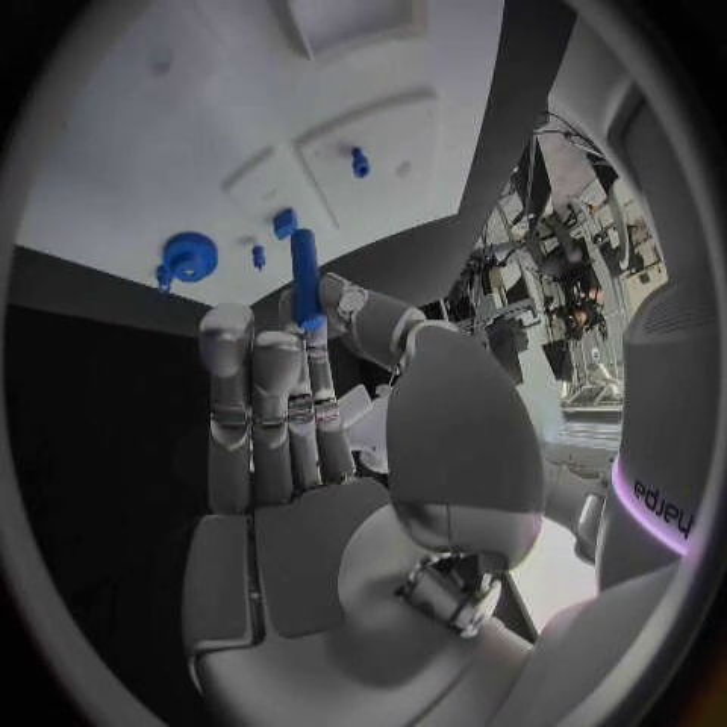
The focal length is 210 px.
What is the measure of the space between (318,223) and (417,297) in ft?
1.349

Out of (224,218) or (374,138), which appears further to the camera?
(224,218)

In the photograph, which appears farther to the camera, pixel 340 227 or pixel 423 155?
pixel 340 227

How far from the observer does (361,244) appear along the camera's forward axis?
0.266 meters

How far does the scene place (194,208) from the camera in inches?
4.80

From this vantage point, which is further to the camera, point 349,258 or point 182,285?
point 349,258

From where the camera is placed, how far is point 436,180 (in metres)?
0.178

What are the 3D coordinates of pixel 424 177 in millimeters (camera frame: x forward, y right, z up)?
(172, 69, 154)

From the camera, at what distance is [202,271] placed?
0.572 ft

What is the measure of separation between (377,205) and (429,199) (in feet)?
0.217

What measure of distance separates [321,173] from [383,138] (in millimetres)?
56

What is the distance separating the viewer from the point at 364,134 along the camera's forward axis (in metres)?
0.116

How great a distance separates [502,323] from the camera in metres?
1.145

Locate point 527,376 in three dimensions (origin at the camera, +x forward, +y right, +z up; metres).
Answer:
(2.318, 2.434, -0.170)

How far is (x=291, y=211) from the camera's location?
0.164m

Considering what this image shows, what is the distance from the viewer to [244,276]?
0.790ft

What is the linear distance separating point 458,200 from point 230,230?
0.885ft
